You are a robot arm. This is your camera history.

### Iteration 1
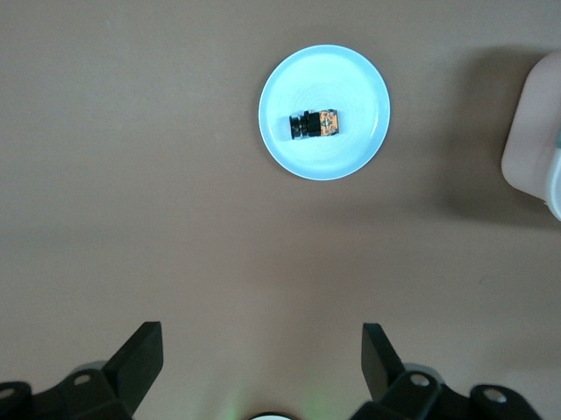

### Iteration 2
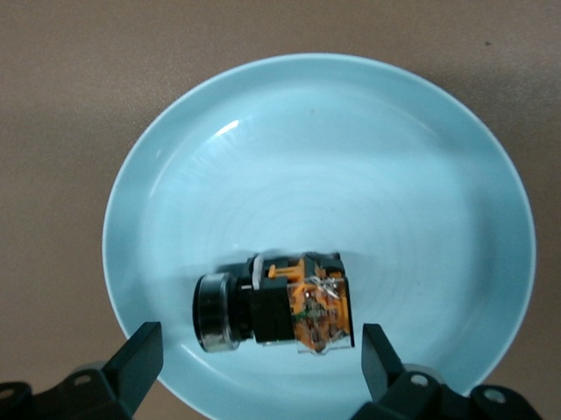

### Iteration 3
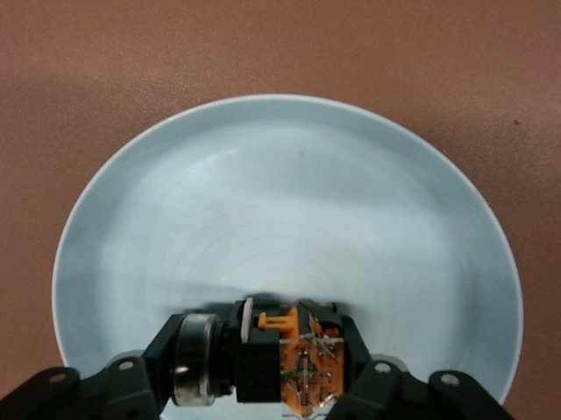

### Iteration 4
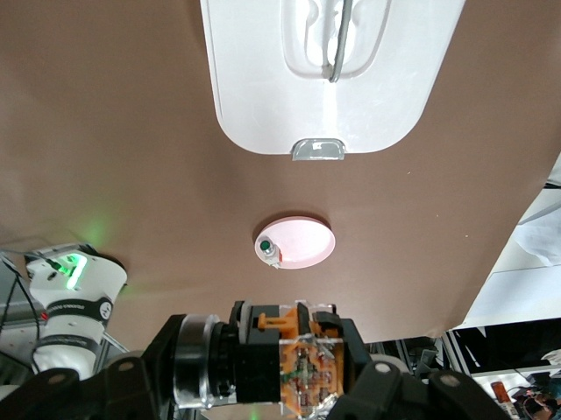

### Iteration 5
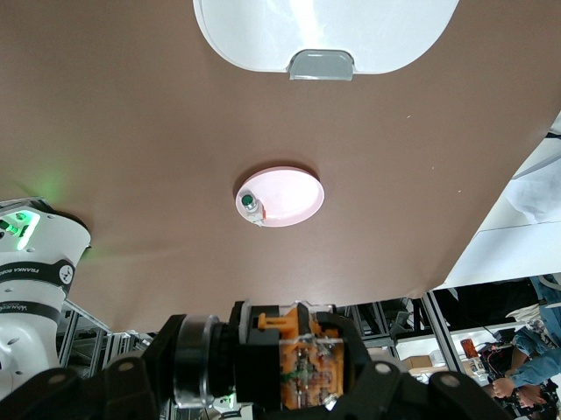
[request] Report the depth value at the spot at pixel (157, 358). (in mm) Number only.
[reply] 119
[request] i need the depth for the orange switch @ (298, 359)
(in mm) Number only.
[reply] 123
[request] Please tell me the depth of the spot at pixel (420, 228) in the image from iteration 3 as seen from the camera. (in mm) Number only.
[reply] 135
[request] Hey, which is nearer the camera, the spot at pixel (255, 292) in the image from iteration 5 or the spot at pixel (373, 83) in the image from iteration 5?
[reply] spot at pixel (373, 83) in the image from iteration 5
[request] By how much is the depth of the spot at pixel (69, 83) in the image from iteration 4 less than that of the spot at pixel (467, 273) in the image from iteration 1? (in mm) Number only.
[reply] 84
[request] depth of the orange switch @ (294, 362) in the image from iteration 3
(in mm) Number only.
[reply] 125
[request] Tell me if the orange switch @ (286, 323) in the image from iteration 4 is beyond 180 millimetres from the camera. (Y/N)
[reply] N
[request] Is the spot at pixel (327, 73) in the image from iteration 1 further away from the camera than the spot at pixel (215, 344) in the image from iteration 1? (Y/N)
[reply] N
